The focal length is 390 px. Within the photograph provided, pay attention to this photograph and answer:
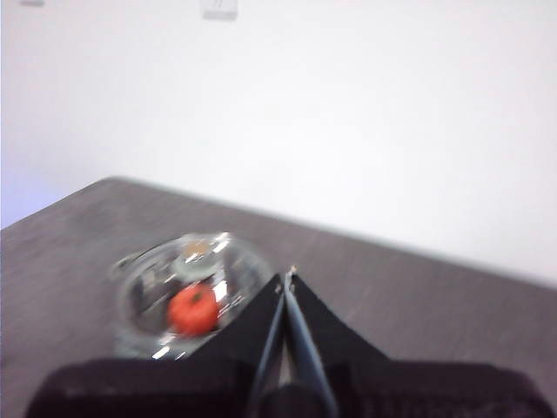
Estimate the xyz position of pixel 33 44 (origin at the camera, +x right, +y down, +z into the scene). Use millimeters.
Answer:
(-666, -432, 1038)

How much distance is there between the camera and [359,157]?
0.866m

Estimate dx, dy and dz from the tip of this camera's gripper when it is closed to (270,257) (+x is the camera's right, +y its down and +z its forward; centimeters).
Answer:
(-3.4, 8.5, 74.3)

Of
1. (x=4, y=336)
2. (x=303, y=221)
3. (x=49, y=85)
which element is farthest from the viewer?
(x=49, y=85)

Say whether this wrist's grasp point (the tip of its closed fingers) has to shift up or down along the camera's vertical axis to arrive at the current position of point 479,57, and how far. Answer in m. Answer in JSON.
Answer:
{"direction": "up", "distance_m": 0.288}

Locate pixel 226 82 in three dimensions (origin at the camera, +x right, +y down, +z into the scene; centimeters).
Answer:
(-13.5, -28.9, 90.3)

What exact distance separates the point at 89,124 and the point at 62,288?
0.531 metres

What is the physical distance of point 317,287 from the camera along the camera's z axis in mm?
797

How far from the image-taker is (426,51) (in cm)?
71.6

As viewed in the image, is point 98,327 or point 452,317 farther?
point 452,317

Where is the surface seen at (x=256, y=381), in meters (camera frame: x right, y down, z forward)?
(-0.006, 0.034, 0.077)

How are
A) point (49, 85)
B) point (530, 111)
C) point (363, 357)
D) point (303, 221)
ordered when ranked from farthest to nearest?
1. point (49, 85)
2. point (303, 221)
3. point (530, 111)
4. point (363, 357)

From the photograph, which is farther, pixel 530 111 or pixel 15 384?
pixel 530 111

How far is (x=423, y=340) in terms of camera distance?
0.687 m

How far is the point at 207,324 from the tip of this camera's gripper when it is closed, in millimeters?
494

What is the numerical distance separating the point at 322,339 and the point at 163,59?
976mm

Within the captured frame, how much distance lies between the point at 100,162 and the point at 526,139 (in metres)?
1.076

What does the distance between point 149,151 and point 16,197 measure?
0.606 m

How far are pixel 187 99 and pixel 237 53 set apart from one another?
0.185m

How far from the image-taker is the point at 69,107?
1092 millimetres

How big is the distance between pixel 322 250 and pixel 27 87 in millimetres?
947

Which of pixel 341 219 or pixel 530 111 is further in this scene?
pixel 341 219

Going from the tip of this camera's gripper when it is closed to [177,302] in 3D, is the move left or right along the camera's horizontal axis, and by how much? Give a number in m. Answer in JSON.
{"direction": "left", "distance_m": 0.165}

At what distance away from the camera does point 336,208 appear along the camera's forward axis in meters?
0.954

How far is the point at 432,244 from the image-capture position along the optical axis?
0.901 metres

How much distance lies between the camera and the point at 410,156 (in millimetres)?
822

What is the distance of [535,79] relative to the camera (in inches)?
26.43
